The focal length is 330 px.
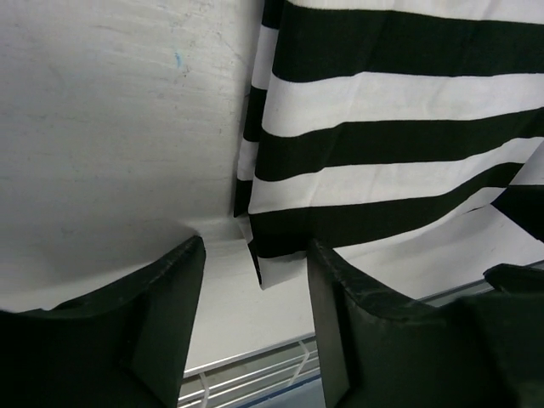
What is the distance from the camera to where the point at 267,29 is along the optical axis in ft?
0.33

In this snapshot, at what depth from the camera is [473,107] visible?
147 millimetres

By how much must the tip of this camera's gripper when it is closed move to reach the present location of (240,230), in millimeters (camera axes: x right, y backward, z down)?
(-6, -9, -6)

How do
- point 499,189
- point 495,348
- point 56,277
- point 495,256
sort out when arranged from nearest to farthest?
point 495,348
point 56,277
point 499,189
point 495,256

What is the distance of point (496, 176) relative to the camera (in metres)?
0.22

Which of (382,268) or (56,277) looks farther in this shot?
(382,268)

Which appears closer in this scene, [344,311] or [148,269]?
[344,311]

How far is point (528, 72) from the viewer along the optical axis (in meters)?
0.15

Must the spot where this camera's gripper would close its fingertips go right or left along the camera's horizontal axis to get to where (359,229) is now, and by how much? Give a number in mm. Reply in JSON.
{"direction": "right", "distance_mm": 53}

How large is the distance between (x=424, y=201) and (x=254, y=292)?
10.8 cm

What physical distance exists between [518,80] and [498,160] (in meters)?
0.06

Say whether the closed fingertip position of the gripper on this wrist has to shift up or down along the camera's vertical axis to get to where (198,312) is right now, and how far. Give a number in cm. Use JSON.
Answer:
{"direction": "down", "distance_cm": 4.2}

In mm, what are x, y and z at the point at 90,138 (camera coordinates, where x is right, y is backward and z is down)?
(-53, -101, -21)

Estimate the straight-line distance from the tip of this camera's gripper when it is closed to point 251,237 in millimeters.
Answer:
9

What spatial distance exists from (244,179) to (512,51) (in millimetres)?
125

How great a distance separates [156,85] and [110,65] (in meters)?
0.01

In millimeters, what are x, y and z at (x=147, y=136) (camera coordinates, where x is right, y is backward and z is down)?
(-39, -109, -23)

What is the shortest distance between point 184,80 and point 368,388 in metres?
0.10

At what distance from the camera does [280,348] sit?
300mm

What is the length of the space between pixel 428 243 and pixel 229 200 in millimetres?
201

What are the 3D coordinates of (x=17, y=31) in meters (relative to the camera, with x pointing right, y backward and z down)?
(-0.058, -0.078, -0.041)

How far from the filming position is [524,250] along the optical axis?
1.416 ft

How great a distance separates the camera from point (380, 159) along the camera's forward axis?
14.7 cm

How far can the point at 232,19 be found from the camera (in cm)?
9.7

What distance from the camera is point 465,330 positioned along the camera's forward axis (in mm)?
33

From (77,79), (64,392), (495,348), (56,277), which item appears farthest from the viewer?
(56,277)
